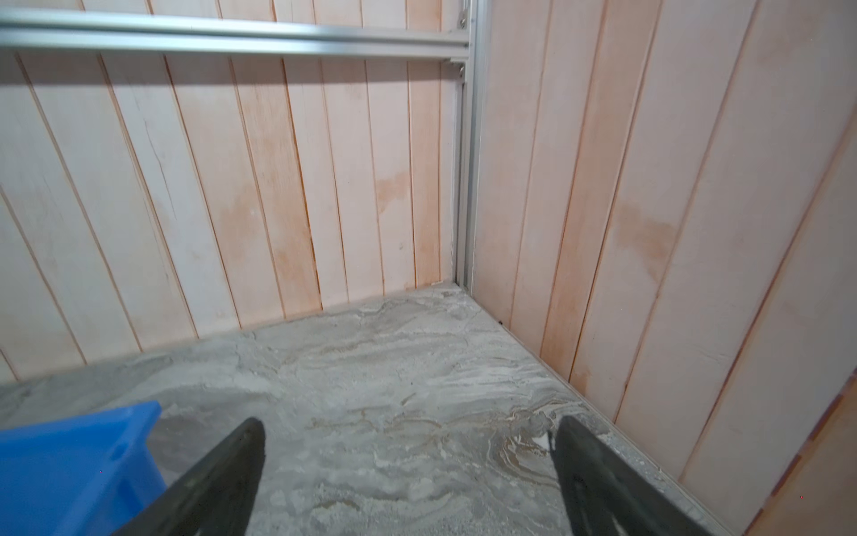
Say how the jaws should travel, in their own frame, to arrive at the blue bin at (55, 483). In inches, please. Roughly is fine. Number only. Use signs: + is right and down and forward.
-9, +5, +2
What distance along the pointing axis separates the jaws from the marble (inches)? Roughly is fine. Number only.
7
